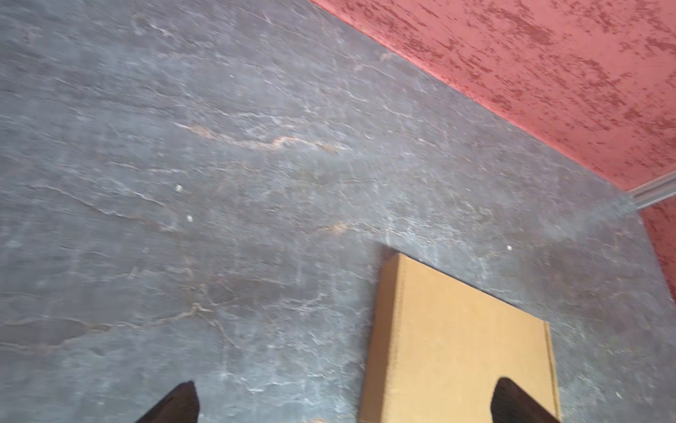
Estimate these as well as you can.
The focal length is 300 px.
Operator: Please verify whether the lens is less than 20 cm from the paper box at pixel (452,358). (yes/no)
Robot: no
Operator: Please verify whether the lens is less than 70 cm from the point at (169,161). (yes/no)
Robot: yes
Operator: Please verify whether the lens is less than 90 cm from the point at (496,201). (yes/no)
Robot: yes
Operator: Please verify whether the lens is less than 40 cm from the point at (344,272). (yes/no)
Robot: yes
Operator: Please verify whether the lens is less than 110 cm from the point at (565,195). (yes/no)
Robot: yes
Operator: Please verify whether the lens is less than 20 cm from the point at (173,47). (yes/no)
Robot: no
